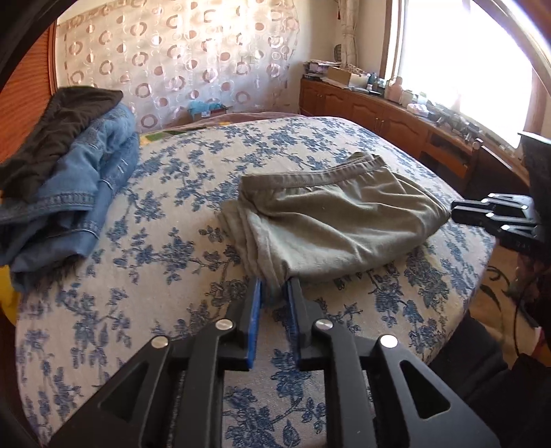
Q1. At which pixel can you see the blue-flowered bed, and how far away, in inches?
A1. (165,248), 7 in

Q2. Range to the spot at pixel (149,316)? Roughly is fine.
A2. The spot at pixel (149,316) sits about 5 in away.

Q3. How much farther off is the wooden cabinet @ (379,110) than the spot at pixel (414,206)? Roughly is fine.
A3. Close to 41 in.

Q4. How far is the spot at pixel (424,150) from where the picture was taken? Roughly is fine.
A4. Depth: 40 in.

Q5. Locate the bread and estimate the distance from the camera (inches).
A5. I can't see the bread here.

